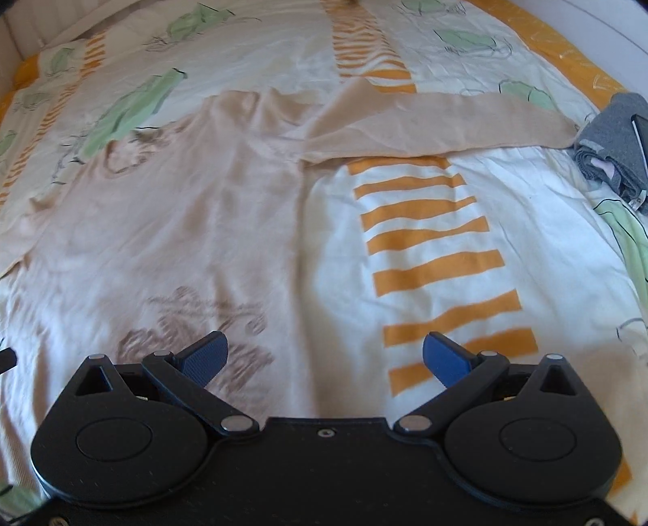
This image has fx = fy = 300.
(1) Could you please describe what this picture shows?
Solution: A black gripper with blue pads is above a pale beige long-sleeved top spread out on a white bed sheet with orange stripes and green leaf shapes, with a grey cloth item off to the right.
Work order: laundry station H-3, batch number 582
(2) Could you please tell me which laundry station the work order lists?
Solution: H-3
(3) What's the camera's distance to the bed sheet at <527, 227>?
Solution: Somewhere near 20.3 cm.
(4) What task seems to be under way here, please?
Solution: Probably folding clothes
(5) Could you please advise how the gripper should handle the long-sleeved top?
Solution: Pinch the fabric edge gently, without snagging
